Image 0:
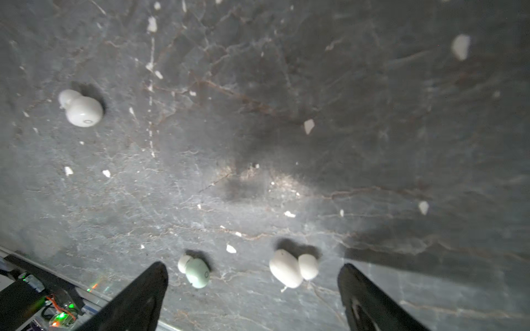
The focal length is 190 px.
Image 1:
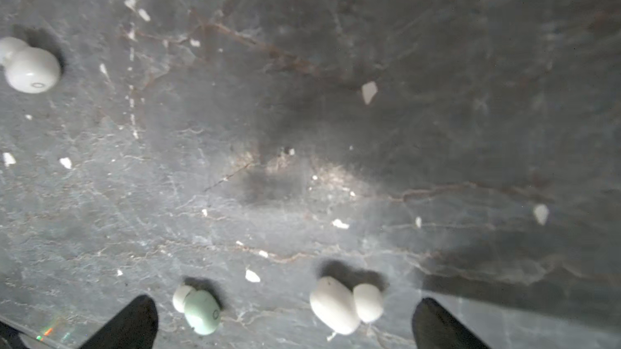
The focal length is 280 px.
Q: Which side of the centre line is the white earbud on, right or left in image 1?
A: Left.
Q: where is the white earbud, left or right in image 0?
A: Left.
